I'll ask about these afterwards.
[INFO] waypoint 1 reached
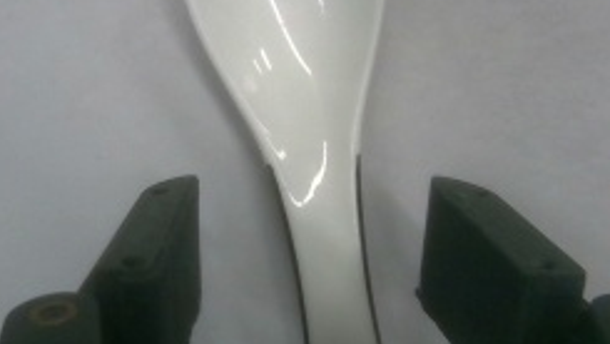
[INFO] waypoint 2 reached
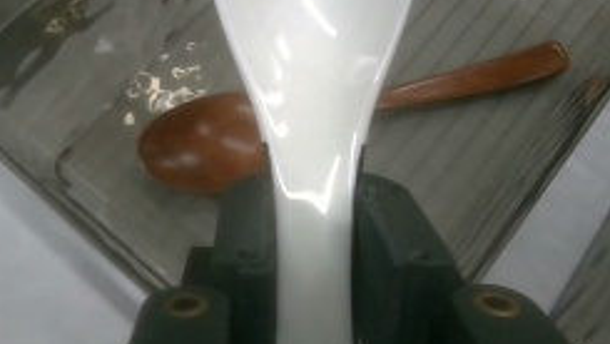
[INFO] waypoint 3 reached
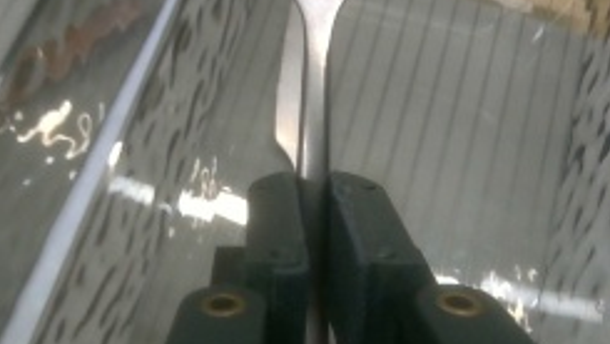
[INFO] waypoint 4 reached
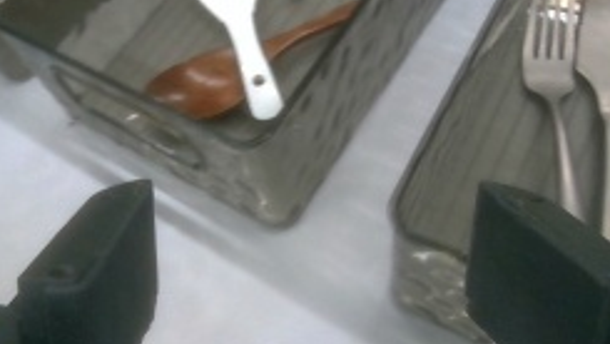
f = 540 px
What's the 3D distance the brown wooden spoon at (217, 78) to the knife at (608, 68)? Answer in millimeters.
Approximately 186 millimeters
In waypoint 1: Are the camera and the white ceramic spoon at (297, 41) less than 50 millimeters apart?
No
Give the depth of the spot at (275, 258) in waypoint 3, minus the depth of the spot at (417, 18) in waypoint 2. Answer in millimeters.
-173 millimeters
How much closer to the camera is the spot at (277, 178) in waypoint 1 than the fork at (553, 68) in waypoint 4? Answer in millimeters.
151 millimeters
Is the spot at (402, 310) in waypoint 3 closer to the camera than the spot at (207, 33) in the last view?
Yes
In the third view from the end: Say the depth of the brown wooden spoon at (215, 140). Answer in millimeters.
Approximately 204 millimeters
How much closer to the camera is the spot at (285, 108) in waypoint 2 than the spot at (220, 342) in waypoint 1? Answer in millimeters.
37 millimeters
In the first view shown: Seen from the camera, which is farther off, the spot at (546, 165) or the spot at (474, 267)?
The spot at (546, 165)
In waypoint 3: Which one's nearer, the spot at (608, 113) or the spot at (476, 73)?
The spot at (608, 113)
